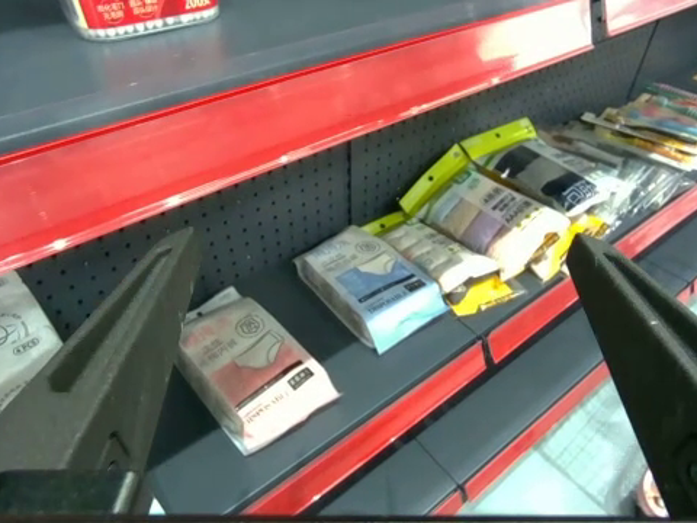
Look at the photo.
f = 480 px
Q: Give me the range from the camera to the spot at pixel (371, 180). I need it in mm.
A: 811
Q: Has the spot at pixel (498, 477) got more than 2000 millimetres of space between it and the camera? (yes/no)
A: no
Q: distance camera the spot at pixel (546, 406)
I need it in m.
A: 1.007
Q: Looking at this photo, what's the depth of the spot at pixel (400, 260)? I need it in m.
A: 0.698
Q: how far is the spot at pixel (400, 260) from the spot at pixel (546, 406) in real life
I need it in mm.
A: 554
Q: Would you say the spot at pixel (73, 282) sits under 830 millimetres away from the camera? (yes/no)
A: yes
